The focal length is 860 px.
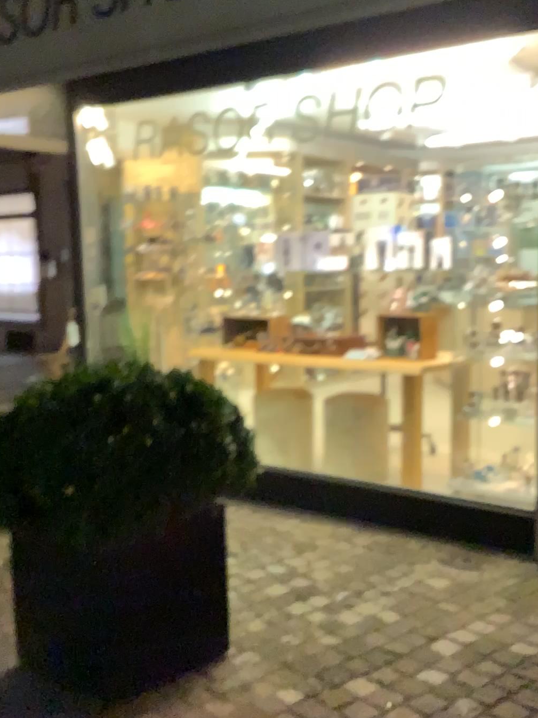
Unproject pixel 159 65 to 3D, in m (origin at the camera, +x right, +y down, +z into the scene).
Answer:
(-0.61, -1.62, 4.73)

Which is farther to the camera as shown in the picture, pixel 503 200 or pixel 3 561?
pixel 503 200

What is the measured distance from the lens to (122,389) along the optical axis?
250cm

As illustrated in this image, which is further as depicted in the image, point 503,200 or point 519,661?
point 503,200

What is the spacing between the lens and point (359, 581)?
340cm

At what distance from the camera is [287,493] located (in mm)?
4554

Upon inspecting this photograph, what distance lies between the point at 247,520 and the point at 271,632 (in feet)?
4.23

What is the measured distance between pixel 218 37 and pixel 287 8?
1.49 feet

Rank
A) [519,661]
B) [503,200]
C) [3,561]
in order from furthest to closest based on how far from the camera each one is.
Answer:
[503,200]
[3,561]
[519,661]

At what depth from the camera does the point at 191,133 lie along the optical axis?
476 centimetres

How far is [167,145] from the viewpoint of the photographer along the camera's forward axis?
16.0 ft

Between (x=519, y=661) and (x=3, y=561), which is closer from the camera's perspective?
(x=519, y=661)

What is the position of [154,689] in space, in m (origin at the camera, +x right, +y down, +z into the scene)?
(-0.34, 0.99, 2.58)

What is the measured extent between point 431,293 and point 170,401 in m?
2.71

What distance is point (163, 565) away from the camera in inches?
104

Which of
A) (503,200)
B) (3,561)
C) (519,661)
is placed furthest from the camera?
(503,200)

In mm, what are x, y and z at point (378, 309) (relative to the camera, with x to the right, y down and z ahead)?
(635, -287, 4932)

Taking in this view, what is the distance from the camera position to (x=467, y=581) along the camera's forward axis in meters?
3.33

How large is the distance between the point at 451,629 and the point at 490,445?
75.2 inches

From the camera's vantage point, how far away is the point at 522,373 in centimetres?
440

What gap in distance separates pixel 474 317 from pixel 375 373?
63 centimetres

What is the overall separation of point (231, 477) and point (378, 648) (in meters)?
0.76

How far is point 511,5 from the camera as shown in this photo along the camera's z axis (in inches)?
137
